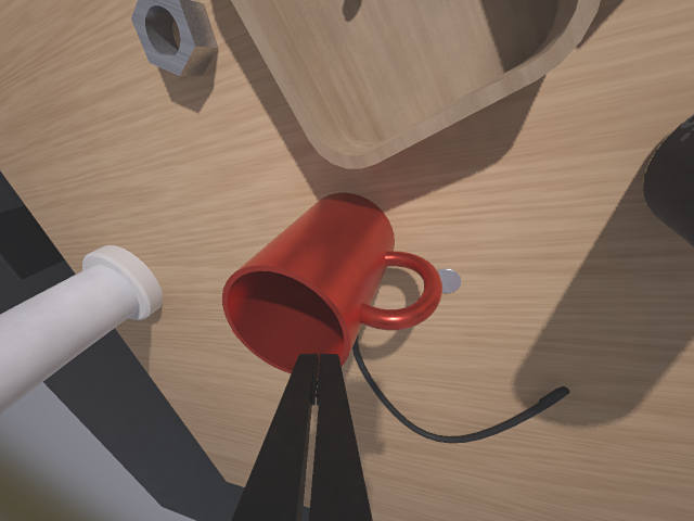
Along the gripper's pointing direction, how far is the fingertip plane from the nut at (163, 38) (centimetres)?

~15.0cm

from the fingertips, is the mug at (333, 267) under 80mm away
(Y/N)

Y

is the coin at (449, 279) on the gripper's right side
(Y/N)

Y

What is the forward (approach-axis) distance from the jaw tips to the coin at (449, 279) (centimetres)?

~8.9cm

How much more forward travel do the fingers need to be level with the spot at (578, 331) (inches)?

~2.4in

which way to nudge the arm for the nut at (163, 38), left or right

left

